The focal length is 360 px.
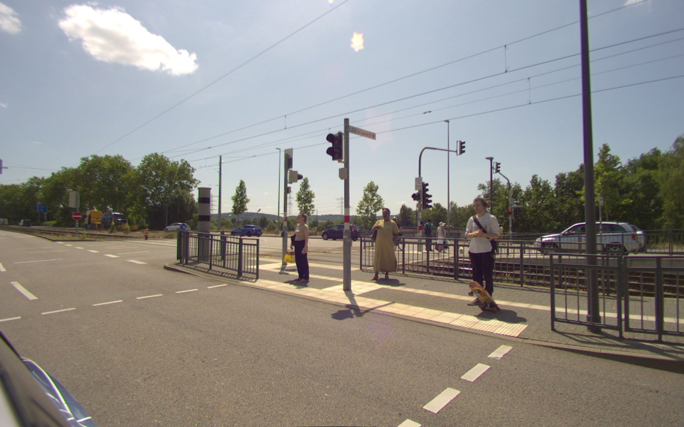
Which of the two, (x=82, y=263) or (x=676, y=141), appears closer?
(x=82, y=263)

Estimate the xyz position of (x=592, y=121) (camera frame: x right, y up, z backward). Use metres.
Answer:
(3.24, 1.12, -4.49)

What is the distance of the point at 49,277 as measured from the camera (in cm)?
896

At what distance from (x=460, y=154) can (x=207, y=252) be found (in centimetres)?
1605

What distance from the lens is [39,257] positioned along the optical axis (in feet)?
45.5

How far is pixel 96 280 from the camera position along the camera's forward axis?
841cm

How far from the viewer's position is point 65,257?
14.0m

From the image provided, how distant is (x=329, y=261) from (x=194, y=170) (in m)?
68.1

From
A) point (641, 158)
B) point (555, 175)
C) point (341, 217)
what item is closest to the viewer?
point (341, 217)

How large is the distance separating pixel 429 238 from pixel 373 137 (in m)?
2.82

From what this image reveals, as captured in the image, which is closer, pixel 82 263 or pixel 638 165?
pixel 82 263

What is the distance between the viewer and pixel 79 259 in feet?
43.8

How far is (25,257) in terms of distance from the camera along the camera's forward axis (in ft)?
46.1

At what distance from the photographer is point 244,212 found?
56.9 m

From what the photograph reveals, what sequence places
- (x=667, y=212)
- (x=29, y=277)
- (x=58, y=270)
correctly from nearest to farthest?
(x=29, y=277), (x=58, y=270), (x=667, y=212)

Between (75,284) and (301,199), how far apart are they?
4204 cm

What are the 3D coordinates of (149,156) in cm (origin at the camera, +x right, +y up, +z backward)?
(-3625, 1050, -6896)

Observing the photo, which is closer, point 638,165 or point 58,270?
point 58,270

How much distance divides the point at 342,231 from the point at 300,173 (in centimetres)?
481

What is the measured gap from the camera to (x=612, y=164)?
2969 centimetres

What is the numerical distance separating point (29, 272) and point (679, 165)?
6213 centimetres

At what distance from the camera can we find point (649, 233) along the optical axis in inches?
531

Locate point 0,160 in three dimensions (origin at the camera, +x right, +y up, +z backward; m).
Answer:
(-26.27, 3.94, -27.81)
